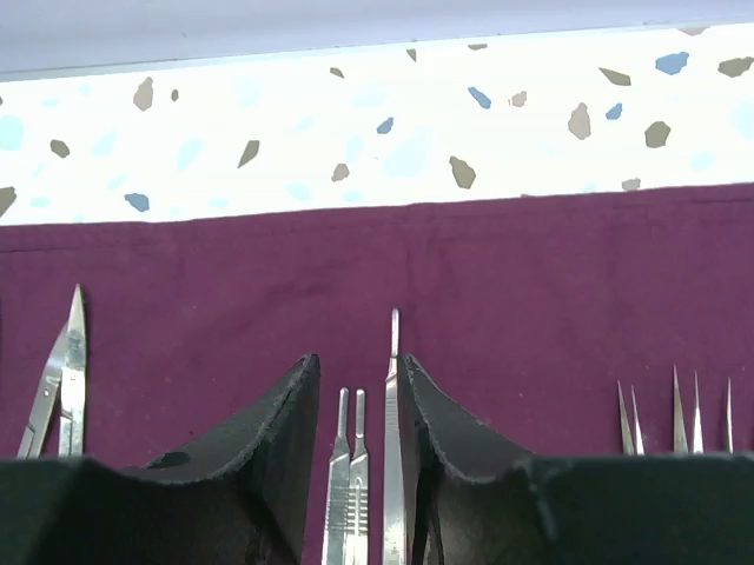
<question>Estimate the distance between the camera and the maroon cloth near (535,300). Round it.</question>
<answer>Looks like 22 centimetres.</answer>
<question>Can you see if the maroon cloth near (535,300) is left of the fingertips?</question>
<answer>no</answer>
<question>L/R offset to the scissors near (64,373) from the tips? Round it.</question>
<answer>Just about 15 centimetres left.</answer>
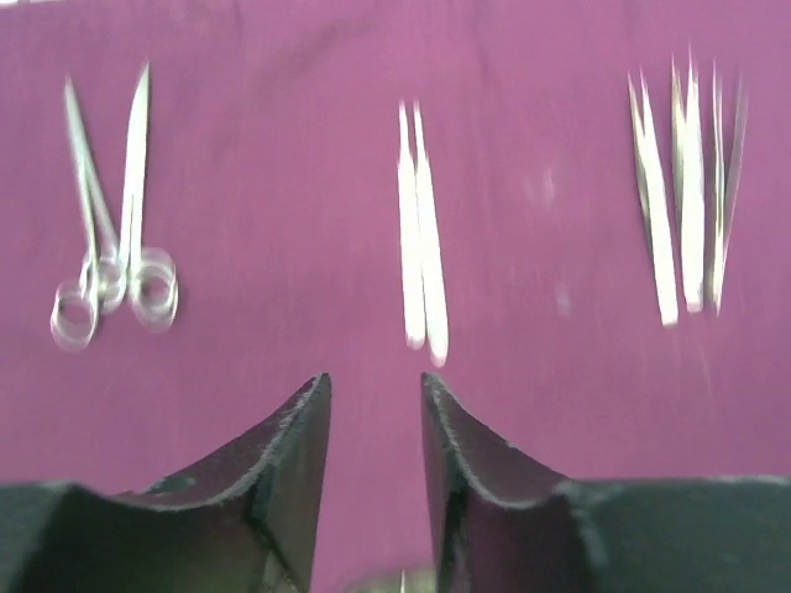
<question>Estimate the distance between the camera and the maroon cloth near (273,200). Round it.</question>
<answer>Looks like 27 centimetres.</answer>
<question>Can you see if the maroon cloth near (273,200) is left of the fingertips?</question>
<answer>yes</answer>
<question>L/R offset to the scissors near (121,268) from the tips? Round it.</question>
<answer>Just about 15 centimetres left.</answer>
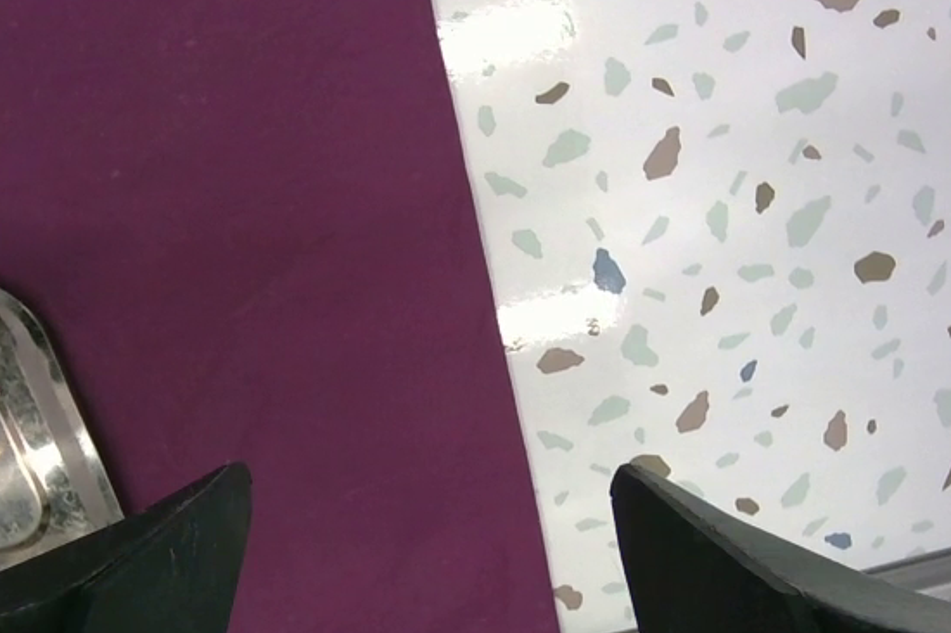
<question>Estimate the distance between the camera and the maroon cloth near (206,168). Round it.</question>
<answer>Looks like 27 centimetres.</answer>
<question>Can you see if the maroon cloth near (206,168) is left of the fingertips?</question>
<answer>yes</answer>
<question>L/R offset to the tray near (33,483) from the tips? Round it.</question>
<answer>Just about 18 centimetres left.</answer>
